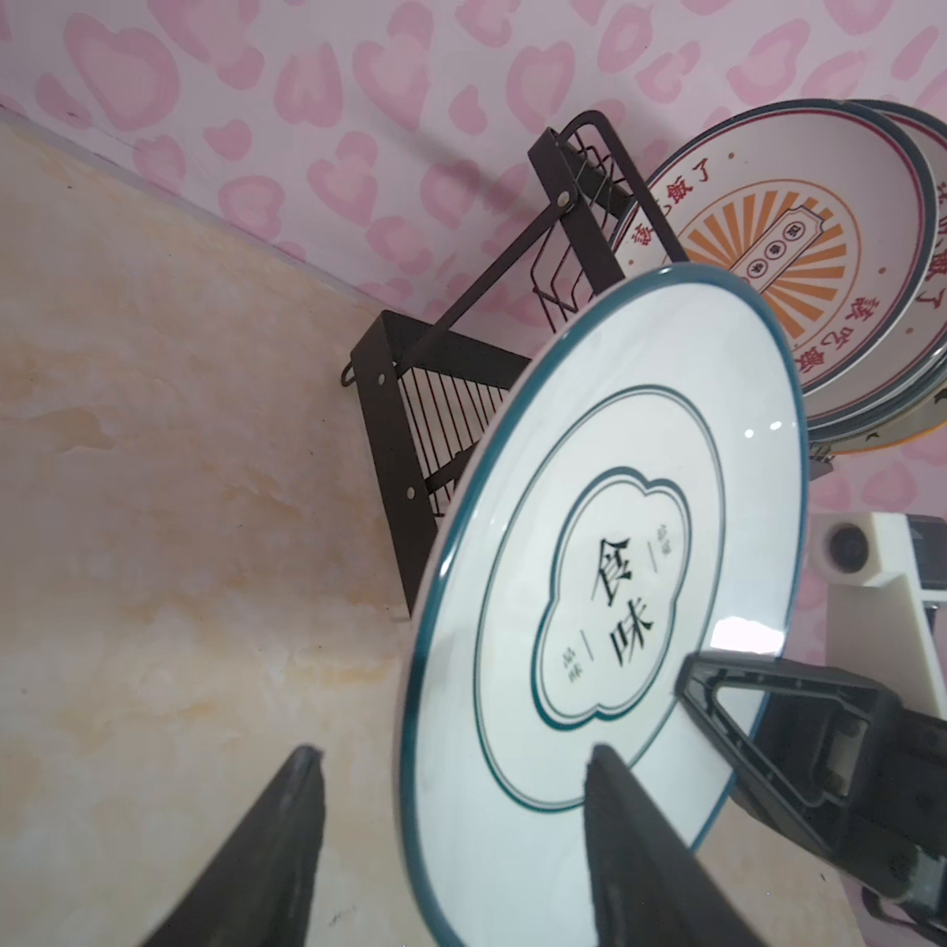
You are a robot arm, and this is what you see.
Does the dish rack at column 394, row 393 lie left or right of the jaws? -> Left
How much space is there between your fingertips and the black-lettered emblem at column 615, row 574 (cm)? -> 9.2 centimeters
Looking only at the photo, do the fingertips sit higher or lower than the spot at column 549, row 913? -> Higher
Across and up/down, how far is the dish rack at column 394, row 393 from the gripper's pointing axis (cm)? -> 3.7 centimeters left and 4.4 centimeters down
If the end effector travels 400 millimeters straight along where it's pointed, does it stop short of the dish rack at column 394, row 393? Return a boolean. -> False
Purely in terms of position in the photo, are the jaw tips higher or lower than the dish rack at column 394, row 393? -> Lower
